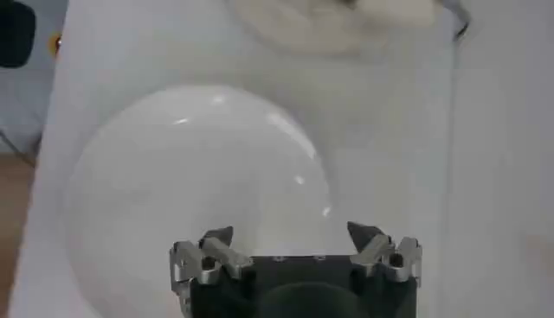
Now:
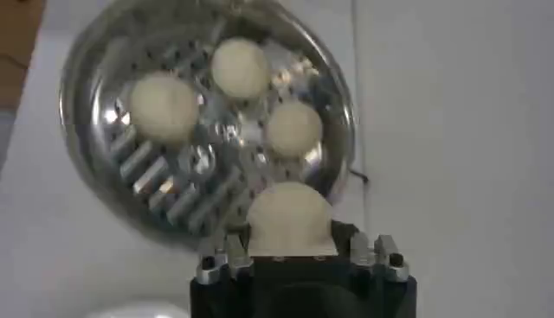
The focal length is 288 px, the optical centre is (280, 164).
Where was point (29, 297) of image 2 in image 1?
[126, 65]
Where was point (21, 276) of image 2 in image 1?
[117, 41]
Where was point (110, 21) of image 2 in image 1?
out of view
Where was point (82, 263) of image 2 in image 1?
[176, 44]
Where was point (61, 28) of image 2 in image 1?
out of view
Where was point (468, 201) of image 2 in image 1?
out of view
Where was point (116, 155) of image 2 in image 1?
out of view
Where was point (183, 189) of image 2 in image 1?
out of view
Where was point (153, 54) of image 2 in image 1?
out of view
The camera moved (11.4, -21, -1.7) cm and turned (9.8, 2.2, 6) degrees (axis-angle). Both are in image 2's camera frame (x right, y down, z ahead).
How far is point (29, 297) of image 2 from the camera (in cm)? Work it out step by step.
Same point in image 1: (126, 65)
Lens distortion: small
With the camera's turn undone = (126, 65) rotated by (-9.8, -2.2, -6) degrees = (111, 133)
Shift in y = 133 - 297 = -164 px
Pixels from centre = 133 - 164 = -31 px
Depth = (focal length * move down - pixels from centre * move ahead) / shift = (288 * (-21) - (-31) * (-1.7)) / (-164) = (-6048 - 52.7) / (-164) = -6100.7 / (-164) = 37.2 cm
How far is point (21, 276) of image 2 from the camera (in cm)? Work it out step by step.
Same point in image 1: (117, 41)
Lens distortion: small
With the camera's turn undone = (117, 41) rotated by (-9.8, -2.2, -6) degrees = (102, 111)
Shift in y = 111 - 276 = -165 px
Pixels from centre = 111 - 164 = -53 px
Depth = (focal length * move down - pixels from centre * move ahead) / shift = (288 * (-21) - (-53) * (-1.7)) / (-165) = (-6048 - 90.1) / (-165) = -6138.1 / (-165) = 37.2 cm
